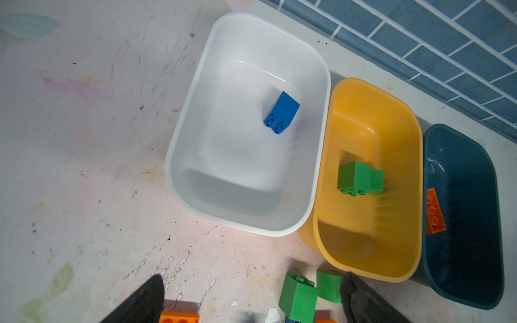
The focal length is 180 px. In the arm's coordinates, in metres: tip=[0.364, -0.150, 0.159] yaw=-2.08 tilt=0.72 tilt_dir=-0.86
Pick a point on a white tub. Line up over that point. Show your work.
White tub: pixel (224, 172)
Where the gripper would land: (217, 240)
Error right in the picture ≈ 0.006 m
Error up in the picture ≈ 0.081 m
Picture right, in the arm's axes = (cos(yaw), sin(yaw)) = (cos(-2.08), sin(-2.08)) = (-0.487, -0.873)
Picture up, in the arm's axes = (-sin(yaw), cos(yaw)) = (0.873, -0.487)
Move = error right × picture right + error up × picture up = 0.006 × (-0.487, -0.873) + 0.081 × (0.873, -0.487) = (0.068, -0.045) m
Goal = tip + move = (0.364, -0.150) + (0.068, -0.045) = (0.432, -0.195) m
Distance to move = √(0.068² + (-0.045)²) = 0.082 m
Already lined up (within 0.02 m)? 0.082 ≥ 0.02, so no
